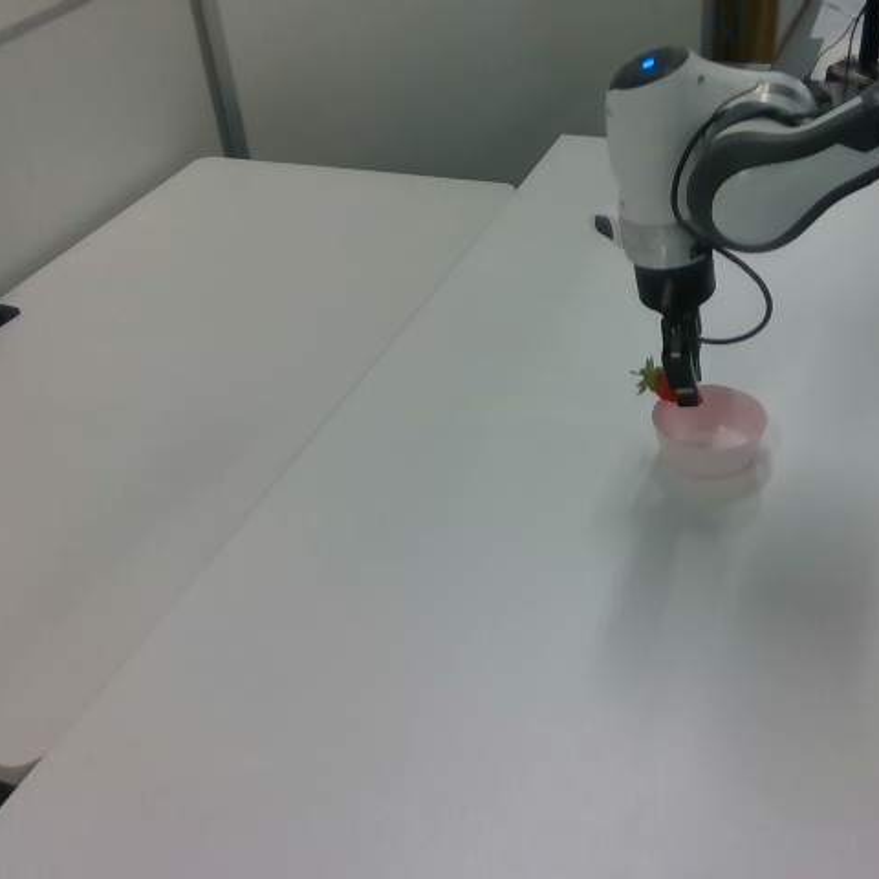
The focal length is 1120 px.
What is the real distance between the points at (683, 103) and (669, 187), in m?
0.074
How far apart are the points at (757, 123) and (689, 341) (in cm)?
25.8
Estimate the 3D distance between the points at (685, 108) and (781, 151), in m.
0.116
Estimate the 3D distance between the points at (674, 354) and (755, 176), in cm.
23.9
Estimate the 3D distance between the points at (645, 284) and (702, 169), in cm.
18.7
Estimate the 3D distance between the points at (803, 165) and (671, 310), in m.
0.235
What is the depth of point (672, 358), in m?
1.053
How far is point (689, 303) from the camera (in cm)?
104.6
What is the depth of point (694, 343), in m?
1.088
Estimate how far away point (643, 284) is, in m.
1.050
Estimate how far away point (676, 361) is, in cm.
105.4
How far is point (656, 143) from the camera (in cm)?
93.6
